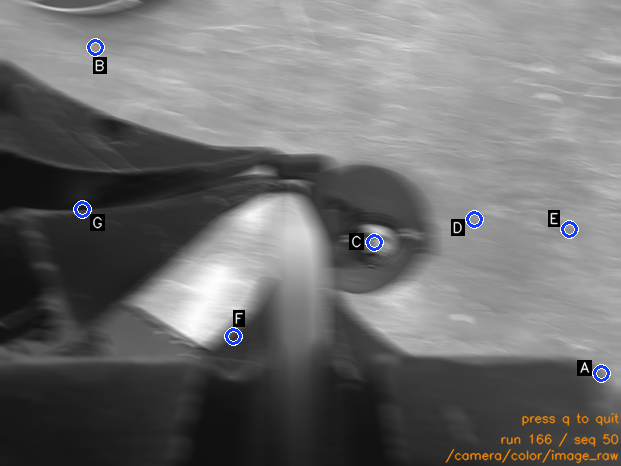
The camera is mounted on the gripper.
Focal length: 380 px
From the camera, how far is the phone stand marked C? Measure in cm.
It's 31.7 cm away.
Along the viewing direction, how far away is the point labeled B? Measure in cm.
The camera is 36.1 cm from the point labeled B.
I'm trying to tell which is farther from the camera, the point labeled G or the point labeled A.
It's the point labeled A.
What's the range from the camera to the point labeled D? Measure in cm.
32.9 cm, roughly.
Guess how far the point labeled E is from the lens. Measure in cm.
Roughly 32.1 cm.
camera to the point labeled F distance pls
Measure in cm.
It's roughly 9.0 cm from the lens.
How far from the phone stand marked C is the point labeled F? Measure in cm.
About 23.9 cm.
